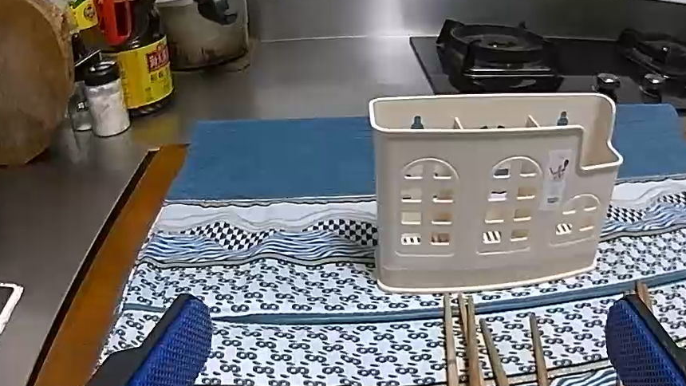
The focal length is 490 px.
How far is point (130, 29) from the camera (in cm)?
66.2
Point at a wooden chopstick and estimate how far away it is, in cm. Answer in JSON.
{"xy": [498, 370], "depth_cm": 31.5}
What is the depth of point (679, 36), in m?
1.19
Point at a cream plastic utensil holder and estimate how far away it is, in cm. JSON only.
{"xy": [493, 190], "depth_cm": 34.5}
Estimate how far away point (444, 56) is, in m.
0.96
